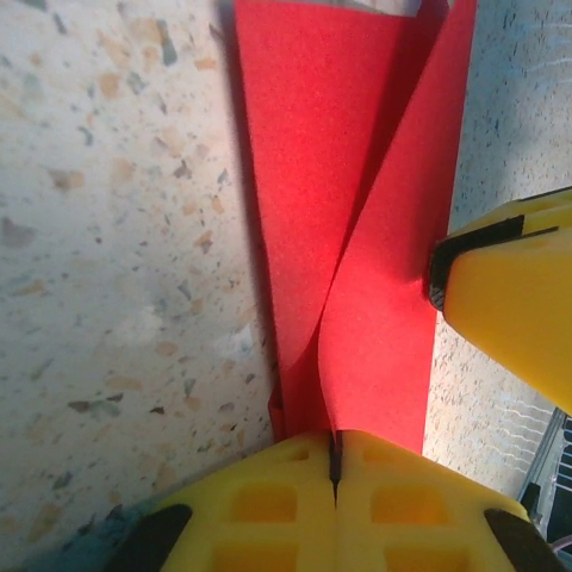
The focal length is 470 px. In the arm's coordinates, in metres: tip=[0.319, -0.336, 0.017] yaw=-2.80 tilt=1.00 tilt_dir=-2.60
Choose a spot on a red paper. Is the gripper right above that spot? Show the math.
Red paper: pixel (331, 74)
Spot straight below the gripper: (307, 443)
Gap right in the picture ≈ 0.003 m
Gap up in the picture ≈ 0.071 m
Picture right, in the arm's axes = (cos(yaw), sin(yaw)) = (cos(-2.80), sin(-2.80)) = (-0.942, -0.335)
Picture up, in the arm's axes = (-sin(yaw), cos(yaw)) = (0.335, -0.942)
Move = gap right × picture right + gap up × picture up = 0.003 × (-0.942, -0.335) + 0.071 × (0.335, -0.942) = (0.021, -0.068) m
Goal = tip + move = (0.319, -0.336) + (0.021, -0.068) = (0.340, -0.404) m
Length of the move = √(0.021² + (-0.068)²) = 0.071 m
Lined up (within 0.02 m)? 0.071 ≥ 0.02, so no
